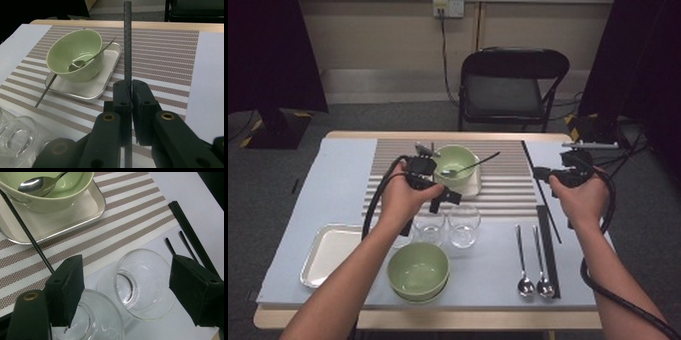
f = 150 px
The distance between the lens and the striped placemat located at (163, 52) is 32.4 centimeters.
The distance between the lens and the spot at (204, 94) is 24.8 centimeters.
The distance between the lens and the spot at (148, 43) is 35.0 centimeters.
